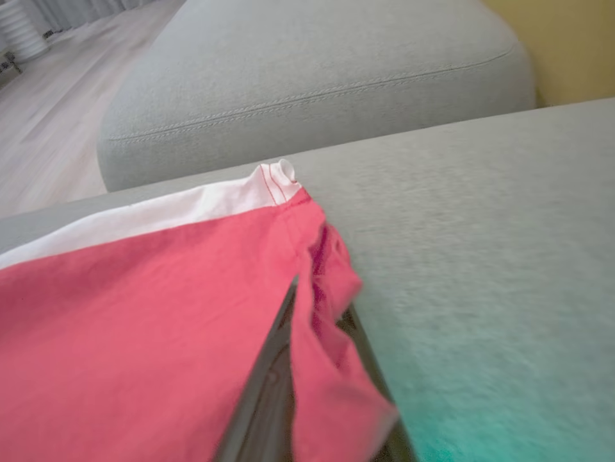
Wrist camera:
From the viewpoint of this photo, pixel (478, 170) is 16.2 cm away.
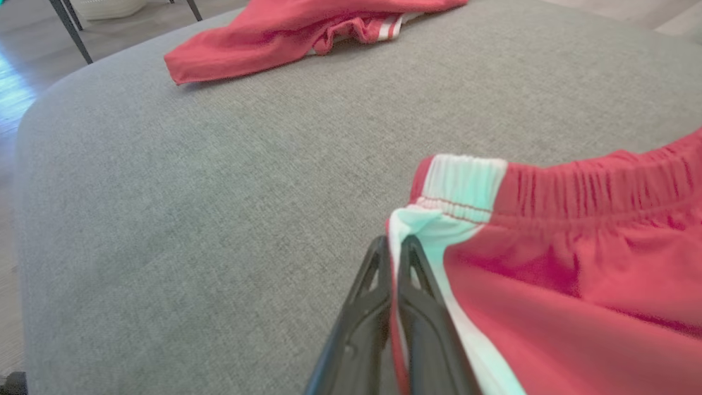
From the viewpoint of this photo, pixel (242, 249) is 15.2 cm away.
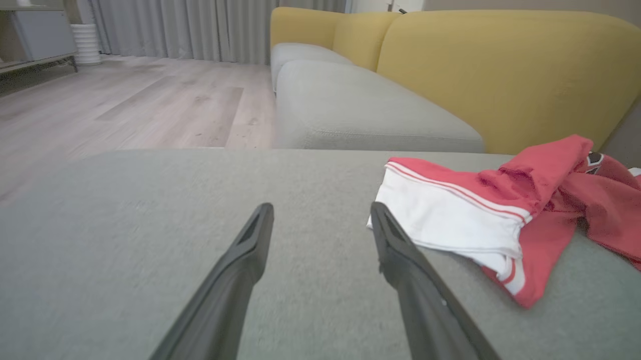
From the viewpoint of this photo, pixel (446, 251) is 22.1 cm away.
